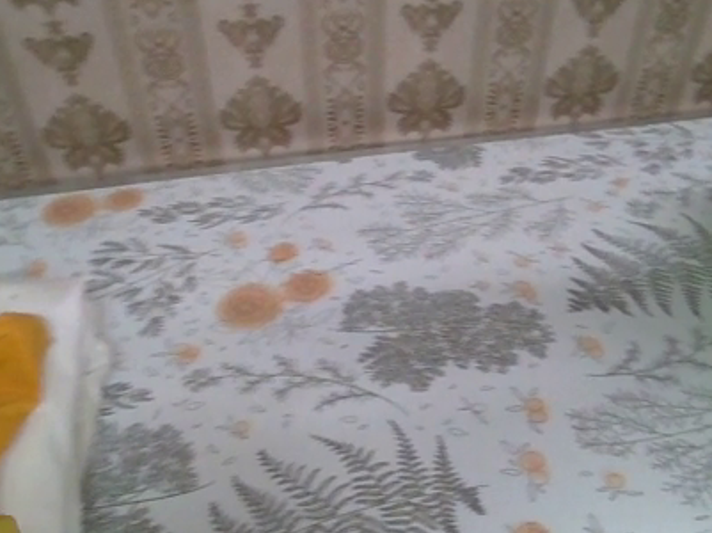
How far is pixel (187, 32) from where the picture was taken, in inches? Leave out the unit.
20.7
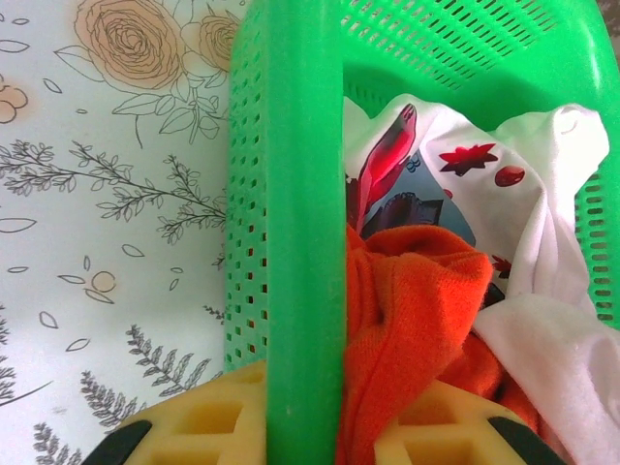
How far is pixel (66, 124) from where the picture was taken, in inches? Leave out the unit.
5.1
